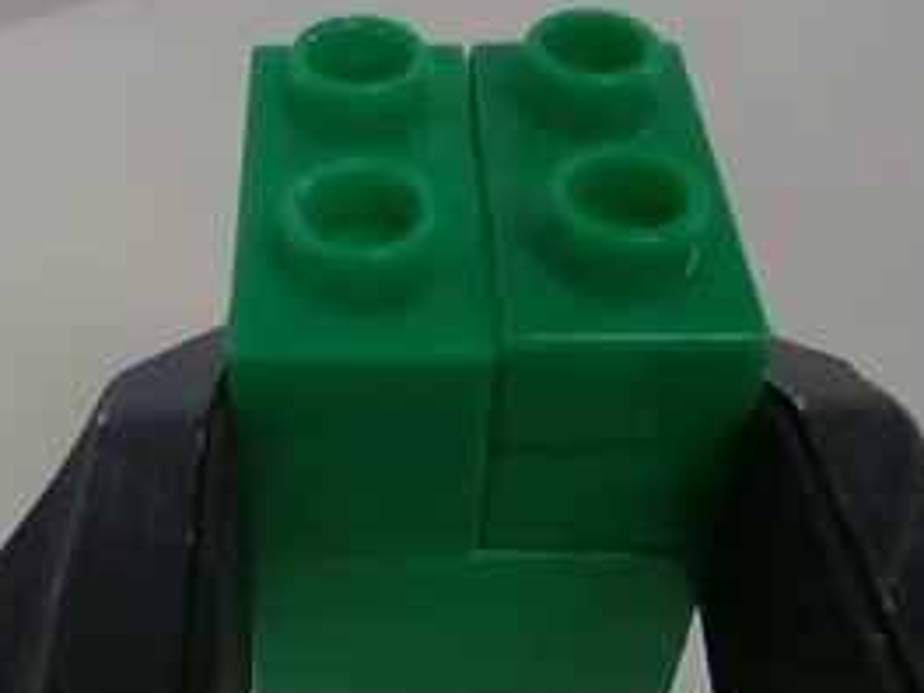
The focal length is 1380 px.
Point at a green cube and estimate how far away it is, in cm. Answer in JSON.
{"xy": [477, 351], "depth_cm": 8.0}
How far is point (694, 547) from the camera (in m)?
0.090
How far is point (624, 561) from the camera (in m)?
0.090
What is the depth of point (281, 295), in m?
0.085
